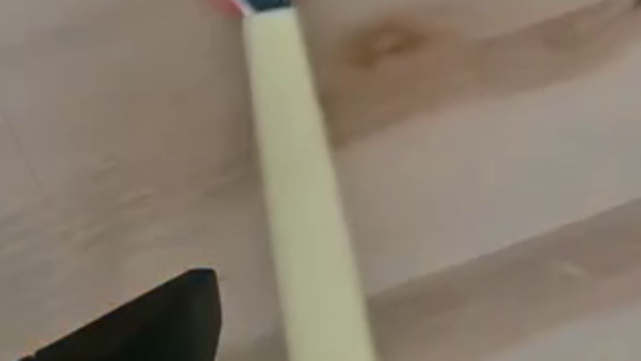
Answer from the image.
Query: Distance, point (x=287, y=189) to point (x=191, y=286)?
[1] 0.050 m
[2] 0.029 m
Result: [1] 0.050 m
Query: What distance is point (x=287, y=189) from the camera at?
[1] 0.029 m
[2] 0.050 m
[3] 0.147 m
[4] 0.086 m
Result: [3] 0.147 m
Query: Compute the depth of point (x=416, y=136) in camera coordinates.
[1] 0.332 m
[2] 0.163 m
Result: [2] 0.163 m
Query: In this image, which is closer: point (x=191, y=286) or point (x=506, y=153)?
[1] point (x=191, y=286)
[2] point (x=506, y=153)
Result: [1] point (x=191, y=286)
